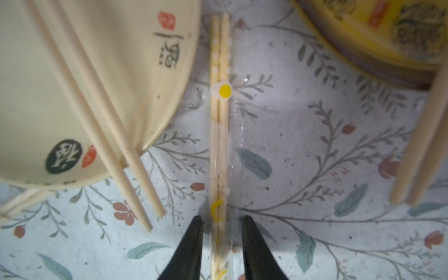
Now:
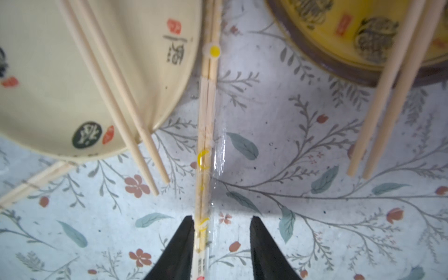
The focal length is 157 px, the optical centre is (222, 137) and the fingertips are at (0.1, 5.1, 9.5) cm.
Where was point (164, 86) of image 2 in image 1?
[156, 95]
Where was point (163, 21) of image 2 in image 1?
[154, 15]
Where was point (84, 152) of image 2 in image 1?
[59, 178]
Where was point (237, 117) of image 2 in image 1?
[246, 130]
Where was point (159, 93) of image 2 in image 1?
[149, 104]
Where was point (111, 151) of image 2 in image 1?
[92, 178]
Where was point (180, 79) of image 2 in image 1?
[175, 86]
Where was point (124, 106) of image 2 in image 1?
[104, 124]
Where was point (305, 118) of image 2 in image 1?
[328, 129]
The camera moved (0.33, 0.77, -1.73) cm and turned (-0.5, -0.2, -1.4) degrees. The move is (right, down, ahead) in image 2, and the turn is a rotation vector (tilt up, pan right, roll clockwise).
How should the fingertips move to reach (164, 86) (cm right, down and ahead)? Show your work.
Match in image 1: (156, 95)
Lens distortion: small
Without the rotation = (156, 95) rotated by (0.5, 0.2, 1.4) degrees = (158, 92)
Parallax in x = 158 − 164 = -6 px, too small to triangulate
Depth ≈ 8.8 cm
Right of the camera ≈ -3.2 cm
Down from the camera ≈ -2.7 cm
From the fingertips = (right, down, depth) − fingertips = (-3.2, -2.7, 8.8) − (0.1, 5.1, 9.5) = (-3.3, -7.8, -0.7) cm
Would closing now pinch that exact spot? no
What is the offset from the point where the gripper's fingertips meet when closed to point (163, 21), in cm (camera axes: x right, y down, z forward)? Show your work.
Match in image 1: (154, 15)
Lens distortion: small, but non-square pixels can throw off triangulation
Depth ≈ 8.5 cm
Right of the camera ≈ -3.2 cm
Down from the camera ≈ -5.9 cm
From the fingertips = (right, down, depth) − fingertips = (-3.2, -5.9, 8.5) − (0.1, 5.1, 9.5) = (-3.3, -11.0, -1.0) cm
Would closing now pinch that exact spot? no
